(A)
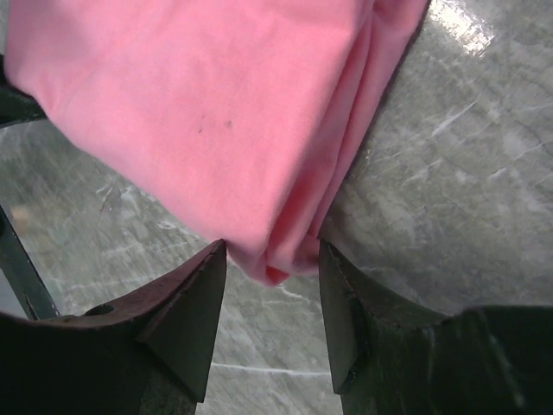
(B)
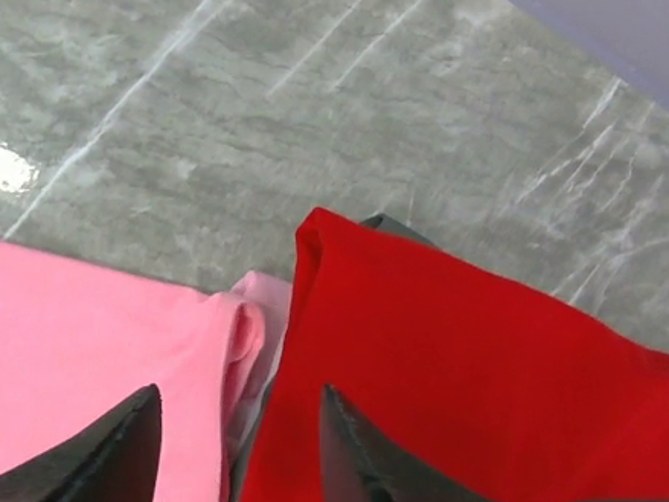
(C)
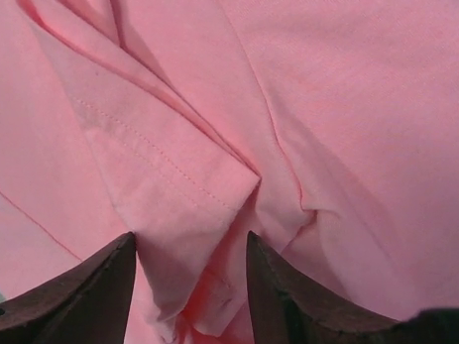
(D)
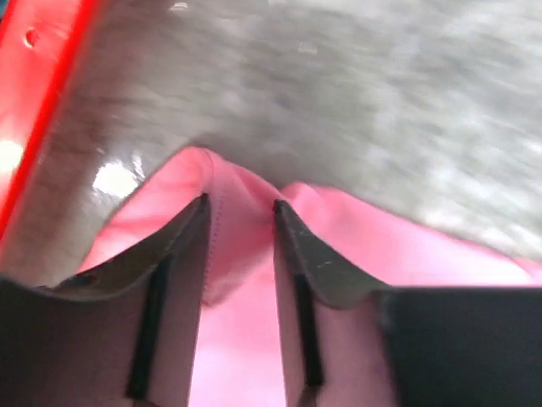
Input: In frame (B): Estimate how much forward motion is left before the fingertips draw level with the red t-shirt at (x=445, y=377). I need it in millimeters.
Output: 45
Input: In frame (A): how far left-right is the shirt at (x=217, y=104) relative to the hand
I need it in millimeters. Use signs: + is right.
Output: -23
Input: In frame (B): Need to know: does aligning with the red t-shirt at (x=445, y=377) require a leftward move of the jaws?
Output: No
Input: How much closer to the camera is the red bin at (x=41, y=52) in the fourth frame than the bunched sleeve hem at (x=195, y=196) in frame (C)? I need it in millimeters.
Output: 71
